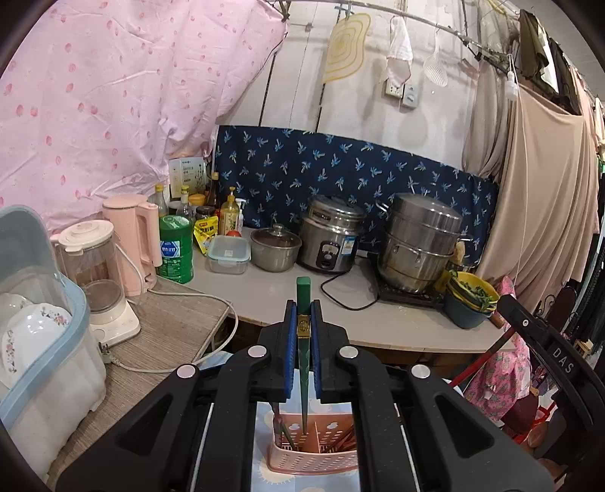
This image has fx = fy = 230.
the green chopstick at column 303, row 295/the surface at column 366, row 87 farther from lens - The surface at column 366, row 87.
distant one of the pink kettle at column 132, row 242, the counter at column 264, row 295 - The counter.
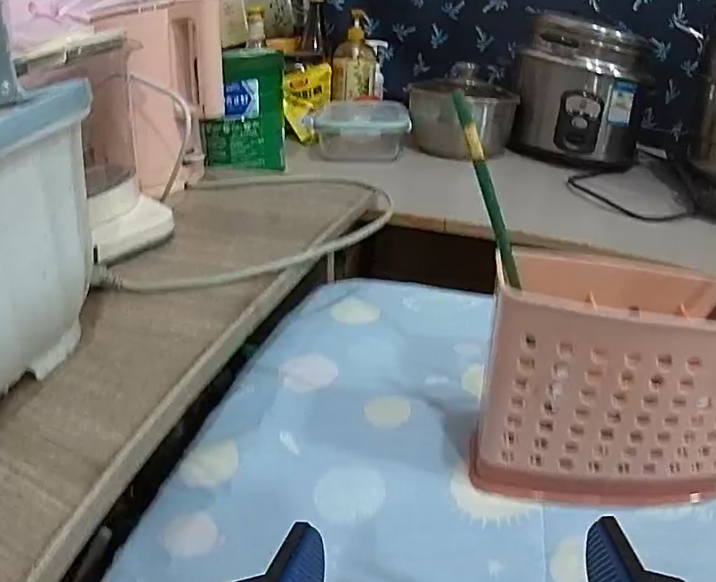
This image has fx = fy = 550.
the spotted blue cloth at column 309, row 431/the pink perforated holder at column 615, row 395 farther from lens - The spotted blue cloth.
distant one of the surface at column 461, row 427, the surface at column 681, row 209 - The surface at column 681, row 209.
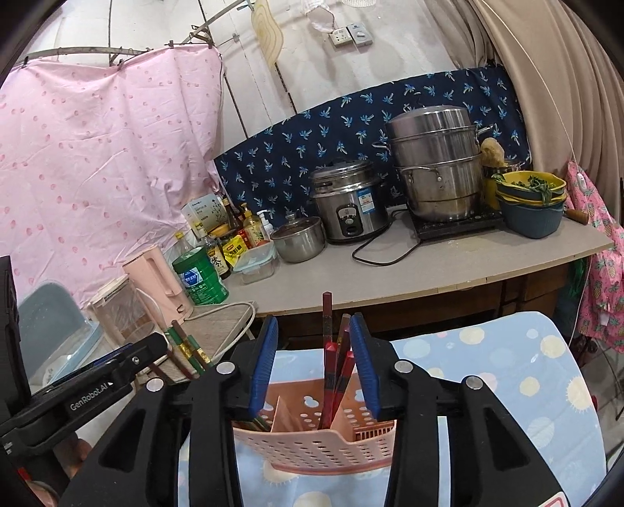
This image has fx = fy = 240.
the surface at column 192, row 78/the red chopsticks at column 331, row 366 farther from lens - The surface at column 192, row 78.
distant one of the surface at column 134, row 357, the surface at column 342, row 64 - The surface at column 342, row 64.
